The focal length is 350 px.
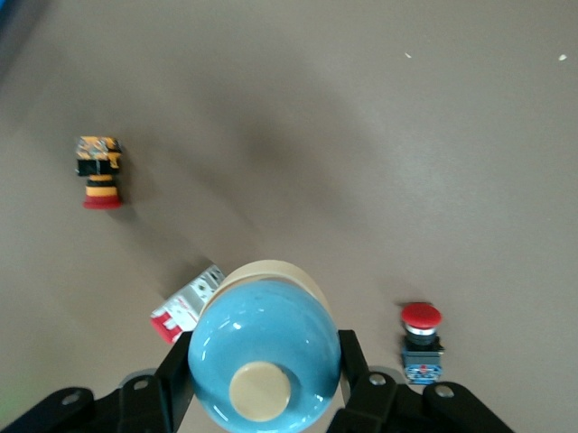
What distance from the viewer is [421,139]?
32.8 cm

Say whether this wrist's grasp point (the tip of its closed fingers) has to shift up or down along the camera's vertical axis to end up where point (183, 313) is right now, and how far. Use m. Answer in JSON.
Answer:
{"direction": "down", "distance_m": 0.034}

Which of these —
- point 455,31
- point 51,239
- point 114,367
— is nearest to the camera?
point 455,31

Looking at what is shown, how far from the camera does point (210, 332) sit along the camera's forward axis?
12.3 cm

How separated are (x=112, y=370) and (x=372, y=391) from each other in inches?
18.08

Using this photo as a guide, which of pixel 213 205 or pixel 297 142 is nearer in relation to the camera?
pixel 297 142

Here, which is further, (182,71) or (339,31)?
(182,71)

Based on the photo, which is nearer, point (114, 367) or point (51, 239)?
point (51, 239)

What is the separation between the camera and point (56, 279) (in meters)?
0.437

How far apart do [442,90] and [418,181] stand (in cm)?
8.5

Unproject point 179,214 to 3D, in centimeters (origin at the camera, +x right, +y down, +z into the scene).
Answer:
(-12.4, -0.4, 38.7)

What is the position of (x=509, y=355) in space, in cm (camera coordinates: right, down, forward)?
(22.7, 14.3, 35.9)

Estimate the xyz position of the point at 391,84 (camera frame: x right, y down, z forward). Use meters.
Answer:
(0.093, -0.124, 0.321)

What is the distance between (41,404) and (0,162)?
0.431 m

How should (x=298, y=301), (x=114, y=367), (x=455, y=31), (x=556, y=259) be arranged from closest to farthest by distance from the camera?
(x=298, y=301) < (x=455, y=31) < (x=556, y=259) < (x=114, y=367)

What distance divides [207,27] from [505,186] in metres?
0.323

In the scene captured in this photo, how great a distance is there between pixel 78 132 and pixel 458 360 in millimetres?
484

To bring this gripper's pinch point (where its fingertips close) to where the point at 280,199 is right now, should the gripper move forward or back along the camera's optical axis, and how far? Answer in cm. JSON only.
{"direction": "forward", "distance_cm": 20.0}

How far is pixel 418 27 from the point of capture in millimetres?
307

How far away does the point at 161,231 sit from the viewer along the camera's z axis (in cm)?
39.6

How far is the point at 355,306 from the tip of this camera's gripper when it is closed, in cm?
22.9

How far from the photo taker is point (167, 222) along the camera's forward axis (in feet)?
1.287

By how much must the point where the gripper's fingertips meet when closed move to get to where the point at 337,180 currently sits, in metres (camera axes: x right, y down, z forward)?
(0.057, -0.097, 0.186)

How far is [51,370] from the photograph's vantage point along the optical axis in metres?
0.473

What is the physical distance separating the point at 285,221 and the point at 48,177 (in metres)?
0.286

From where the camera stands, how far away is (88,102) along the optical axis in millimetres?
377

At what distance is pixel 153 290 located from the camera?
0.416m
